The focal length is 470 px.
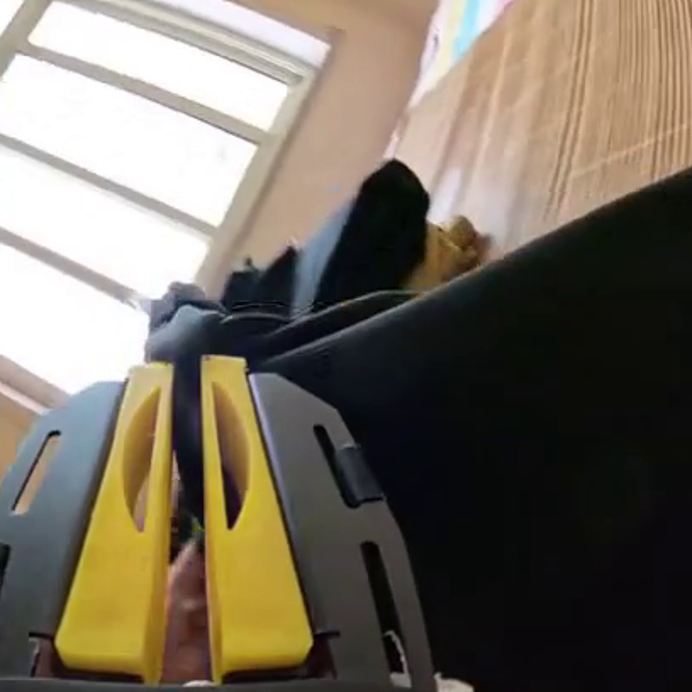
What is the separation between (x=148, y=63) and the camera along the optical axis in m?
1.60

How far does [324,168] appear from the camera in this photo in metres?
1.57

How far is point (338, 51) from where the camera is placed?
5.160 feet

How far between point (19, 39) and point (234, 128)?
1.02 m

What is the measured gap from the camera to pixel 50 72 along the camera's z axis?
147.5cm

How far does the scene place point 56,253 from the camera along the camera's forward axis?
4.872 feet

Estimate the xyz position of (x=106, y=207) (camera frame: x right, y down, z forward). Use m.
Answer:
(-0.841, -0.523, 1.535)

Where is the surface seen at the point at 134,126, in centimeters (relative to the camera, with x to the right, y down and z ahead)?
(-74.1, -85.2, 157.2)

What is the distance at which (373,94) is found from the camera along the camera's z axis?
5.264 ft

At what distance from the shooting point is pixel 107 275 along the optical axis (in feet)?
5.04

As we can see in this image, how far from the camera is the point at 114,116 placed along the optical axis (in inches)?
61.06

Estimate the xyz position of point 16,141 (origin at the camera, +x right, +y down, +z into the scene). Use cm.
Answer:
(-120.4, -83.5, 143.3)

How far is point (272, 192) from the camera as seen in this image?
1.53 metres

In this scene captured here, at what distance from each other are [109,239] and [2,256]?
43.3cm
